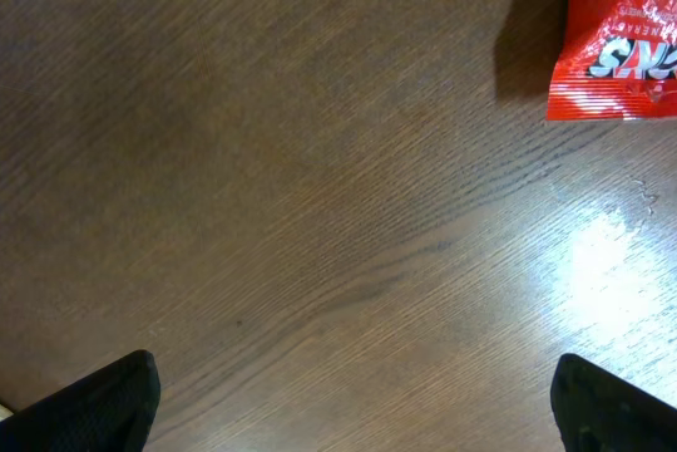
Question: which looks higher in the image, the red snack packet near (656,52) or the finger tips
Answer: The red snack packet near (656,52) is higher in the image.

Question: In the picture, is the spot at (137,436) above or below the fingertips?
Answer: In the picture, the spot at (137,436) is below the fingertips.

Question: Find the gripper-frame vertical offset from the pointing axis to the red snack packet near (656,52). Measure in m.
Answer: You'd move 0.066 meters up.

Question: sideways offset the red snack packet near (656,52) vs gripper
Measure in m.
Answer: Around 0.146 meters to the right.

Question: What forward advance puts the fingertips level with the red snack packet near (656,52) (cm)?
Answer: Something like 14.2 centimeters.

